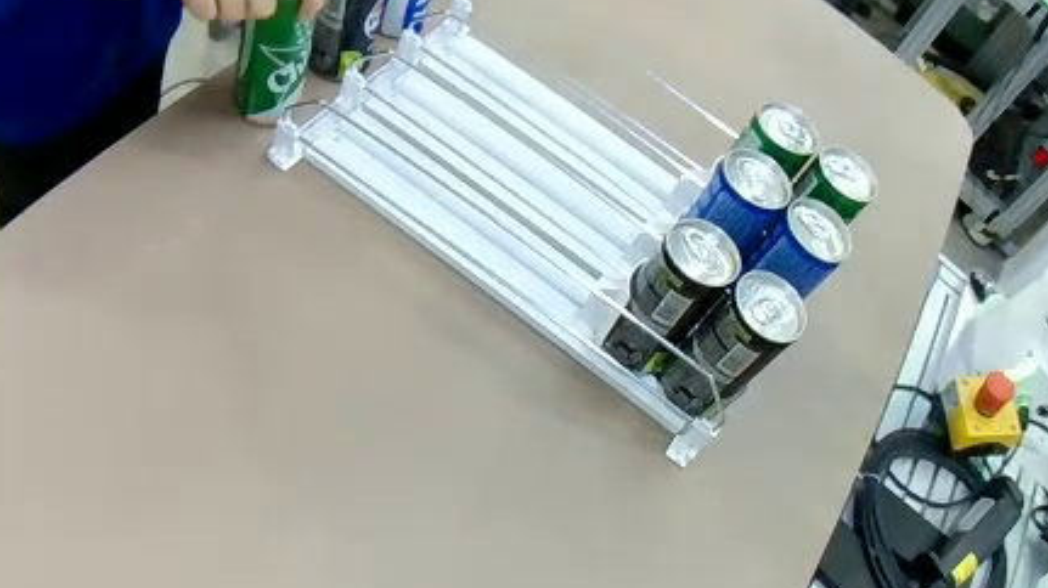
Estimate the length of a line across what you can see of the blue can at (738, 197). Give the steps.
Actual span: about 5.3 cm
Edges: (710, 177), (775, 224)
Span in the image = sqrt((775 - 710)^2 + (224 - 177)^2) = 80 px
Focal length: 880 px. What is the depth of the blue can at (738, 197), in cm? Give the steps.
Depth = focal length * actual span / span in the image = 880 * 5.3 / 80 = 58.3 cm
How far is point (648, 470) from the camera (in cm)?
59.8
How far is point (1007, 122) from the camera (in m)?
2.27
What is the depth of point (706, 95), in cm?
80.7
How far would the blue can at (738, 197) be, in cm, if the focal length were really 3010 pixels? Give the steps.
Depth = focal length * actual span / span in the image = 3010 * 5.3 / 80 = 199.4 cm
